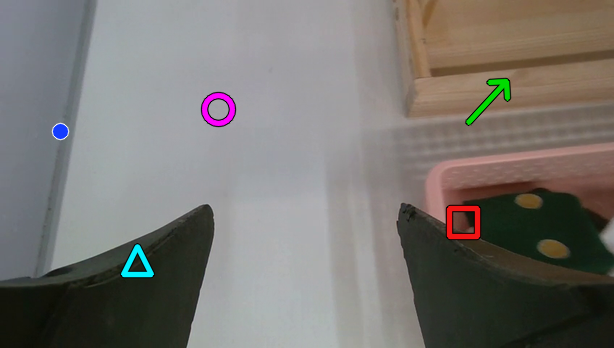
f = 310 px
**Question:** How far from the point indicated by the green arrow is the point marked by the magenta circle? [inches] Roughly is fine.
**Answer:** About 11 inches.

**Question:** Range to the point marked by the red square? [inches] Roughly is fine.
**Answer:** That's 11 inches.

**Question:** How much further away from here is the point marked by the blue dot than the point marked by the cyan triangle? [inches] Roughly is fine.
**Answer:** About 12 inches.

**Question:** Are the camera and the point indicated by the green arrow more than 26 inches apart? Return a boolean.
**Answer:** False

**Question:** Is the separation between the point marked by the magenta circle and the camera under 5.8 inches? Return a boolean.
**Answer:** False

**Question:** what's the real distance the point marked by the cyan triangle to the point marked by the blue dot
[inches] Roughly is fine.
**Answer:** Close to 17 inches.

